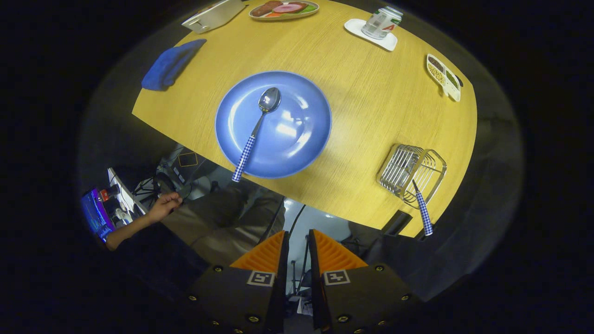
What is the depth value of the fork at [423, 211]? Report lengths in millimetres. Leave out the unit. 185
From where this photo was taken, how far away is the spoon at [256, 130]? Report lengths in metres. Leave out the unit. 0.244
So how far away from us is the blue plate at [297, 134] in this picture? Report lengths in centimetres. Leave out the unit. 26.3
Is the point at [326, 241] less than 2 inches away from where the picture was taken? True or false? false
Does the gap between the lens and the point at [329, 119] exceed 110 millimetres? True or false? true
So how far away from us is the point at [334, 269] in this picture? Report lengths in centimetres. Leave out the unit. 7.7
